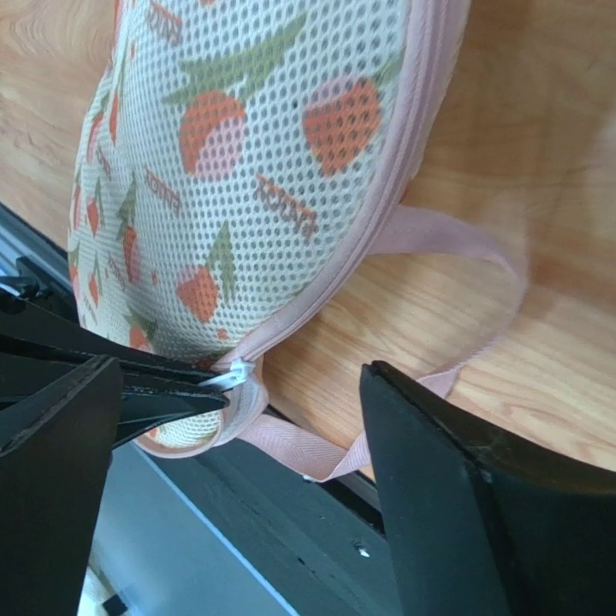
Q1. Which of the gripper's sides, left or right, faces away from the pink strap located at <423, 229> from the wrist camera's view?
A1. Left

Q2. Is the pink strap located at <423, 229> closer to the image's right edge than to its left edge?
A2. Yes

